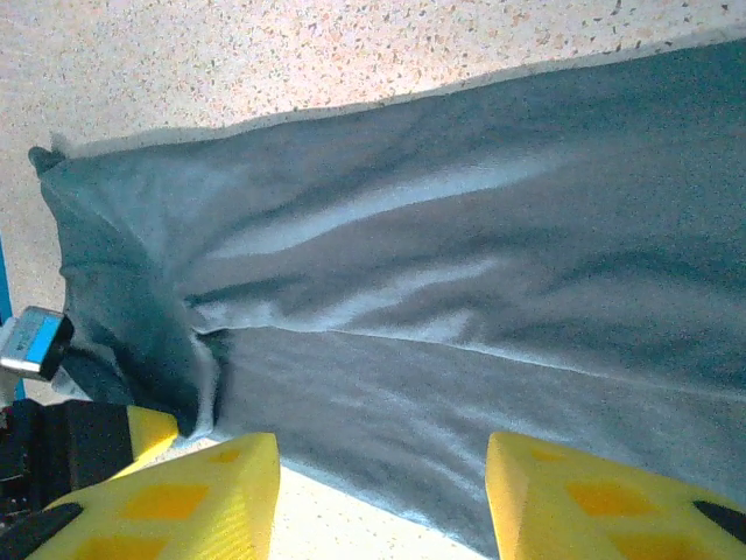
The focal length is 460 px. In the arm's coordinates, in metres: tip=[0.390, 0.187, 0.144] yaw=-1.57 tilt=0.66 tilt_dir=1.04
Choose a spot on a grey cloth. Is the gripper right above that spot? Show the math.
Grey cloth: at (392, 285)
Spot straight below the gripper: (543, 327)
Gap right in the image ~ -0.077 m
Gap up in the image ~ 0.013 m
Image right, in the arm's axes = (cos(yaw), sin(yaw)) = (cos(-1.57), sin(-1.57)) = (0.001, -1.000)
Image up, in the arm's axes = (-sin(yaw), cos(yaw)) = (1.000, 0.001)
Move = gap right * image right + gap up * image up = -0.077 * (0.001, -1.000) + 0.013 * (1.000, 0.001) = (0.013, 0.077) m
New position = tip + move = (0.390, 0.187) + (0.013, 0.077) = (0.403, 0.264) m
Length of the move = sqrt(0.013**2 + 0.077**2) = 0.078 m
Lined up (within 0.02 m)? 0.078 >= 0.02, so no
